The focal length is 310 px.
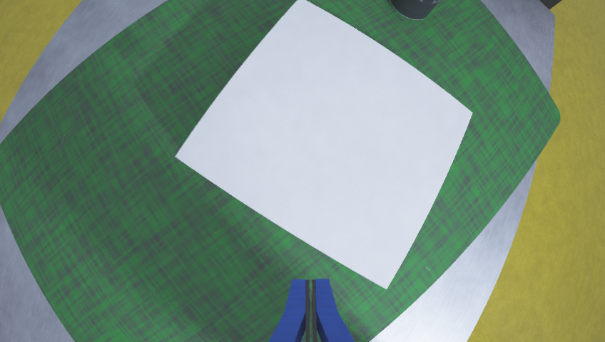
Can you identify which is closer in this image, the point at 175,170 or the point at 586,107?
the point at 175,170

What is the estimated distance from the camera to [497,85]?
320 millimetres

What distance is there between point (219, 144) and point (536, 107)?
0.398 meters

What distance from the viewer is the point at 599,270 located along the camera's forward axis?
1249 mm

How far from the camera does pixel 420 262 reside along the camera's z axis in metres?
0.278

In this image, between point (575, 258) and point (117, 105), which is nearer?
point (117, 105)

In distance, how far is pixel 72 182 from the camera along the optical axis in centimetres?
24.7

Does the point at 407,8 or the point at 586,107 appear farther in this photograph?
the point at 586,107

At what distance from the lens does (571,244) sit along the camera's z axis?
123.2 cm

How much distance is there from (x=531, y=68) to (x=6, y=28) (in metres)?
2.208

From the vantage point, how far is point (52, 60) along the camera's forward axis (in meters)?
0.259

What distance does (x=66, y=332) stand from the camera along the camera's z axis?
0.732 ft

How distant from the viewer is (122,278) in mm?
242

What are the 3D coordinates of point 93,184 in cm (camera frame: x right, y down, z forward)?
(-20.2, 1.3, 25.0)

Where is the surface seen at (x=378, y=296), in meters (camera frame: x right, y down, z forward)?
(0.072, 0.119, 0.268)

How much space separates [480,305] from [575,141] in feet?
5.940

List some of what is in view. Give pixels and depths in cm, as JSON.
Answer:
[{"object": "box", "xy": [331, 140], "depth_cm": 20.9}]

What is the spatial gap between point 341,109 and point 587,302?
2.202 m
